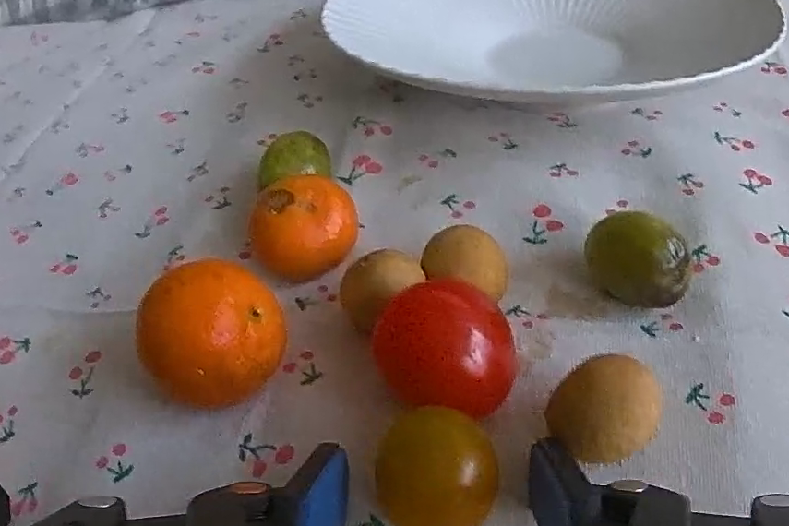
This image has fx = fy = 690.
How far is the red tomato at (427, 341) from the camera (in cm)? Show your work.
Physical size ≈ 3.7 cm
Edge pixels: (372, 330), (518, 359)
Size in the image = √((518 - 372)² + (359 - 330)²) = 149 px
Distance from the camera = focal length × physical size / size in the image = 690 × 3.7 / 149 = 17.1 cm
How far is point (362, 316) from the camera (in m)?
0.194
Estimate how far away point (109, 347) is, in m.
0.209
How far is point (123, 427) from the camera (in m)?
0.185
